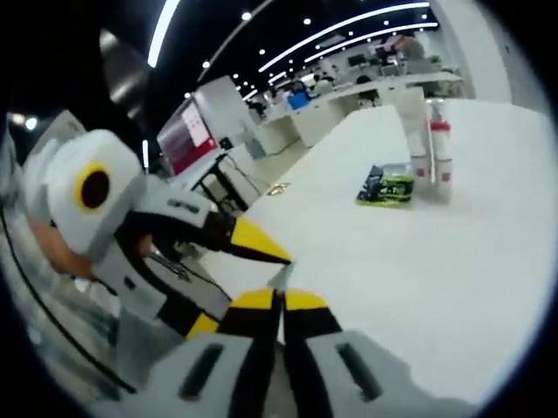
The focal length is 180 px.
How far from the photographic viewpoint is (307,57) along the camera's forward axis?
4.135 metres

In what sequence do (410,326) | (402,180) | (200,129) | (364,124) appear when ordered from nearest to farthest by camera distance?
(410,326) → (402,180) → (200,129) → (364,124)

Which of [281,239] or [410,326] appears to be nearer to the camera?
[410,326]

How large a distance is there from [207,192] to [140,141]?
4.507m

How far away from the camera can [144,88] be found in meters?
2.263

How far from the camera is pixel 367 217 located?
297 millimetres

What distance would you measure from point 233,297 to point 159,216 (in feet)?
0.813

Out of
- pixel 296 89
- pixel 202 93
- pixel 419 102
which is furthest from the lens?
pixel 296 89

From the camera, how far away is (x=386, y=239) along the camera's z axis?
24.1cm

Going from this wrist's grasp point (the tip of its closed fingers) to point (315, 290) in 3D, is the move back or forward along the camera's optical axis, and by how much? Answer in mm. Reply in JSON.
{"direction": "forward", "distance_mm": 113}

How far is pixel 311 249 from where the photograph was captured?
0.308m

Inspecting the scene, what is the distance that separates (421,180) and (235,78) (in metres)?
5.779

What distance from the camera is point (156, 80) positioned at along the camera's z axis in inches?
92.18

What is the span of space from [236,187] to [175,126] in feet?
4.858

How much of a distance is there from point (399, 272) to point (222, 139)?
15.399 ft

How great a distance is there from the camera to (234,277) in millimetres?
344

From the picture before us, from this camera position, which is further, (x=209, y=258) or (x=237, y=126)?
(x=237, y=126)

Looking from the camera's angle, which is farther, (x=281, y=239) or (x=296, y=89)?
(x=296, y=89)

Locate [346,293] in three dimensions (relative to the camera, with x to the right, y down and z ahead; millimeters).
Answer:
(89, 113, 211)

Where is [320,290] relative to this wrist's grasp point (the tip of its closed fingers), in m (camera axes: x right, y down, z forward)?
(0.047, 0.062, 0.108)

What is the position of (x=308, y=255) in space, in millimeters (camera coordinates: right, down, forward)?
(49, 82, 301)

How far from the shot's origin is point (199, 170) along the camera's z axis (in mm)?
539

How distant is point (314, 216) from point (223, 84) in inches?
201.84

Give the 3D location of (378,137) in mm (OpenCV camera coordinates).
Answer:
(337, -239, 521)

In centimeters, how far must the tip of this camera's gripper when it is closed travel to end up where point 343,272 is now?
14.3

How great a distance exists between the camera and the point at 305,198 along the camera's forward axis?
0.450 metres

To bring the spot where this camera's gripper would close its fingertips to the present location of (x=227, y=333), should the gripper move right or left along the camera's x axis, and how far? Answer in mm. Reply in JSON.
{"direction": "left", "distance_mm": 33}
